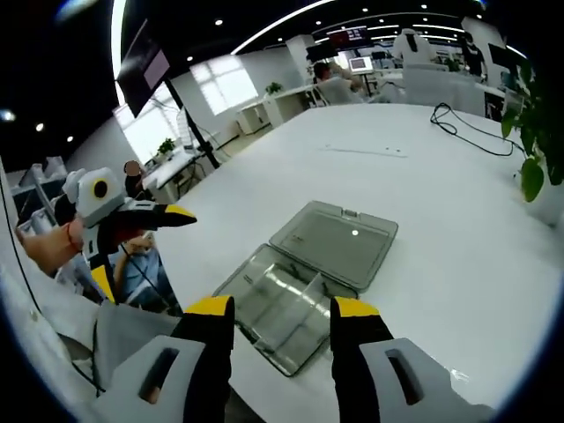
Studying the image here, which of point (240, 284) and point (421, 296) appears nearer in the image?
point (421, 296)

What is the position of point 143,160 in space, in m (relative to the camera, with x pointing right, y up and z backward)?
(-3.464, 1.360, -3.549)

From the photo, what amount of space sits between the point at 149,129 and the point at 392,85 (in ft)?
16.68

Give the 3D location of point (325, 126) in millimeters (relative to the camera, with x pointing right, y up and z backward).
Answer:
(184, 380, -717)

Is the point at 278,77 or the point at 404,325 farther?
the point at 278,77

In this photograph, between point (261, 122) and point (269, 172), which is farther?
point (261, 122)

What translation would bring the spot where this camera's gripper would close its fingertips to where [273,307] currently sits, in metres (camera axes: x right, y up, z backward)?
(-0.016, -0.067, -0.112)

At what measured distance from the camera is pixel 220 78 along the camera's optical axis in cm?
403.8

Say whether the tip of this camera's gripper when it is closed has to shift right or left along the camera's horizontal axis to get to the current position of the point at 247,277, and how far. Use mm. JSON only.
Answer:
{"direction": "left", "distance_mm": 56}

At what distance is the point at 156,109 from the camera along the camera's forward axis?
132.84 inches

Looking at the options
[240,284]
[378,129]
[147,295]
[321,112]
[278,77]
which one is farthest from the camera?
[278,77]

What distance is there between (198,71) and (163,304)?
18.030 ft

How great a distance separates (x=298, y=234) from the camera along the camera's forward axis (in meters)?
0.29

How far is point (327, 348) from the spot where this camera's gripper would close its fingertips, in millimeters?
108

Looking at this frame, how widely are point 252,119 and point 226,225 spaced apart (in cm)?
462.5

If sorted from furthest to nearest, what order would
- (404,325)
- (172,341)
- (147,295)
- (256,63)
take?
(256,63) > (147,295) > (404,325) > (172,341)

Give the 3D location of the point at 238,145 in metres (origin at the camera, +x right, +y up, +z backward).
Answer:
(-1.025, 1.620, -4.048)

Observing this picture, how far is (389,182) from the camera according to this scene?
13.08 inches

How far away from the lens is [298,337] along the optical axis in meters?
0.19

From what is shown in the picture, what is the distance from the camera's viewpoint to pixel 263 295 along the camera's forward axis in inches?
10.15

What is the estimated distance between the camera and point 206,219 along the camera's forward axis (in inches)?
19.45

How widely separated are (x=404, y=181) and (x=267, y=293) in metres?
0.33

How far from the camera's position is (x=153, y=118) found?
3410mm

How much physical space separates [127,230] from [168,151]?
3145mm

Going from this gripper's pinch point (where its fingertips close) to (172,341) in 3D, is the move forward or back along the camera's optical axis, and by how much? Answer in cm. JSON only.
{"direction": "back", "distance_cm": 7.9}

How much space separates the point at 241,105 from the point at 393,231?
18.573 feet

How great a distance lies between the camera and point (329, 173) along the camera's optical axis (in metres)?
0.44
